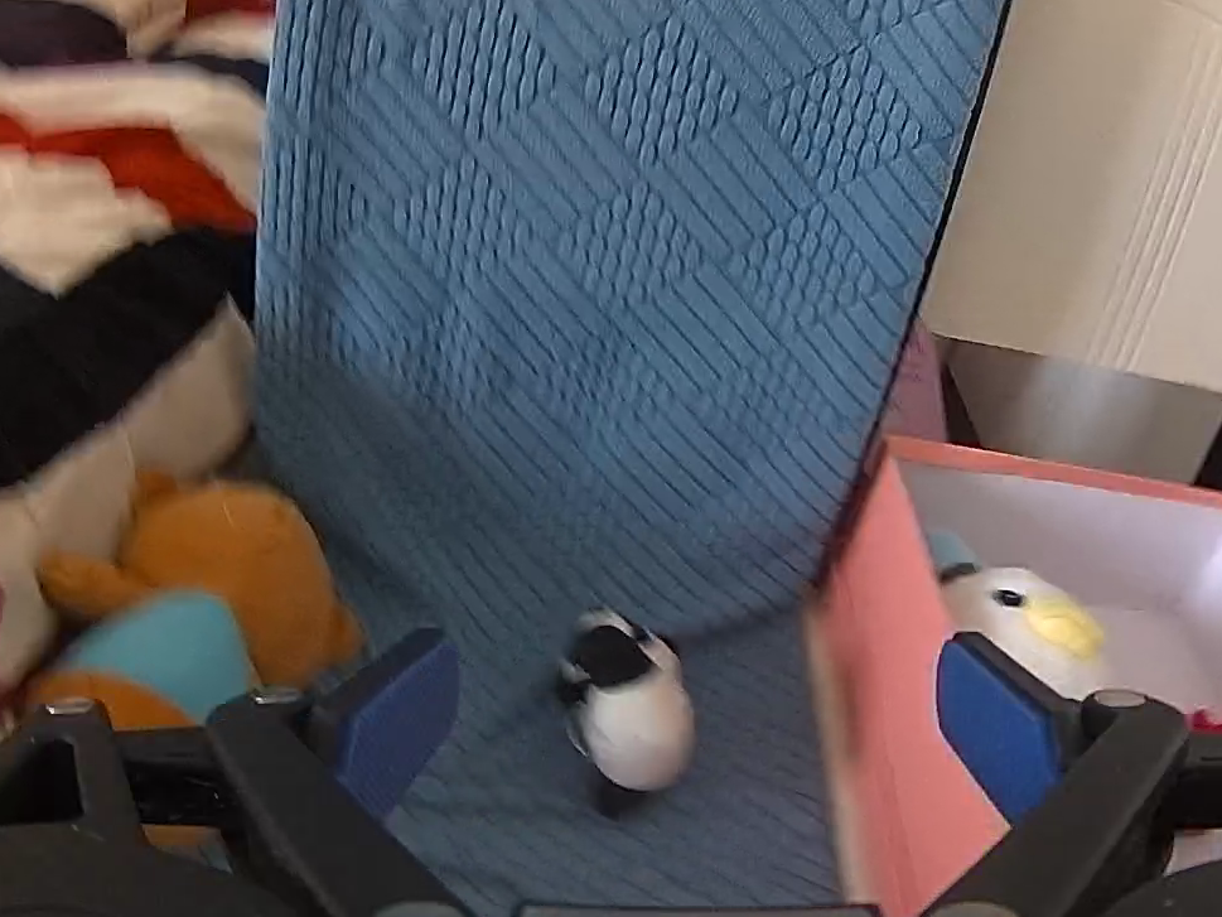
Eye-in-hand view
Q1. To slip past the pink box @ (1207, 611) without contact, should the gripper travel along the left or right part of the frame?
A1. Left

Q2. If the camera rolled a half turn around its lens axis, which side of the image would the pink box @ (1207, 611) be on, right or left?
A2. Left

